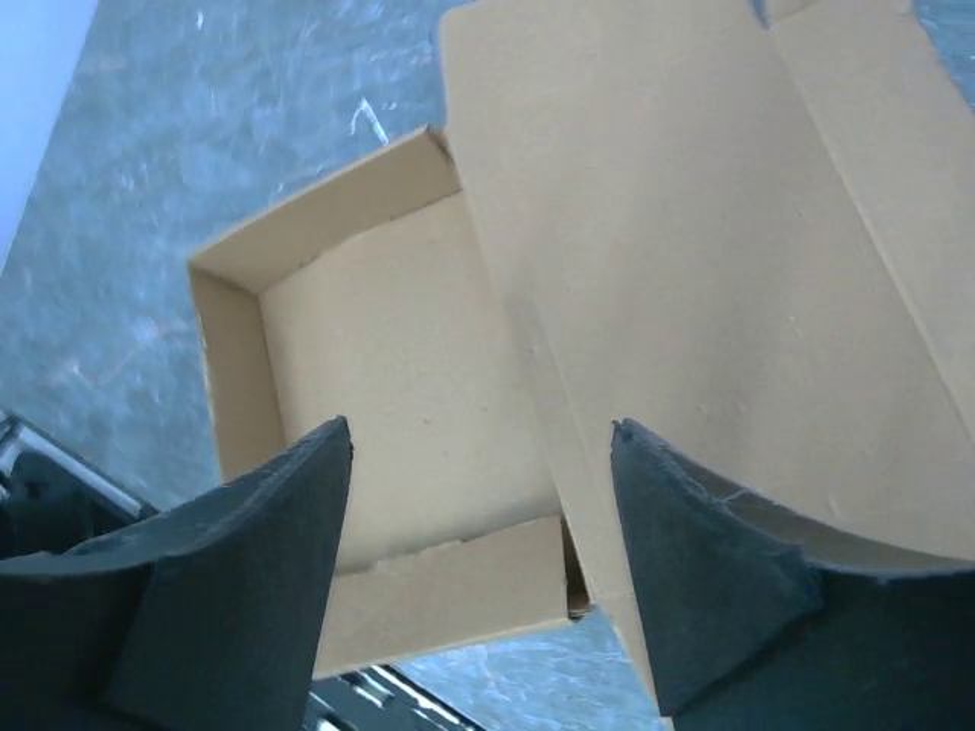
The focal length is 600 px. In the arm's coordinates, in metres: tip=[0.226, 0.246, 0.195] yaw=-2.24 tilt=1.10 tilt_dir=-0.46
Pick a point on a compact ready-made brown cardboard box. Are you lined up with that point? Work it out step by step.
Compact ready-made brown cardboard box: at (346, 303)
Spot straight below the gripper: (592, 450)
Error right in the image ≈ -0.174 m
Error up in the image ≈ 0.102 m
Image right, in the arm's axes = (cos(yaw), sin(yaw)) = (cos(-2.24), sin(-2.24)) = (-0.620, -0.784)
Image up, in the arm's axes = (-sin(yaw), cos(yaw)) = (0.784, -0.620)
Move = error right * image right + error up * image up = -0.174 * (-0.620, -0.784) + 0.102 * (0.784, -0.620) = (0.188, 0.073) m
New position = tip + move = (0.226, 0.246) + (0.188, 0.073) = (0.414, 0.319) m
Distance to move = sqrt(0.188^2 + 0.073^2) = 0.202 m
Lined up (within 0.02 m)? 0.202 >= 0.02, so no
